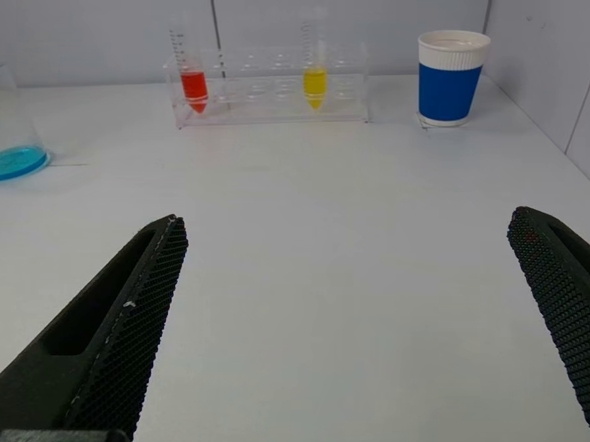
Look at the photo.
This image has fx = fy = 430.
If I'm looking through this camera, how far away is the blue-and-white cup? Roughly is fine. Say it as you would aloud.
Nineteen inches
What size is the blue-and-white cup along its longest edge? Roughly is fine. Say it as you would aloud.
Four inches
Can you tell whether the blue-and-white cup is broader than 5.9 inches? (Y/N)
N
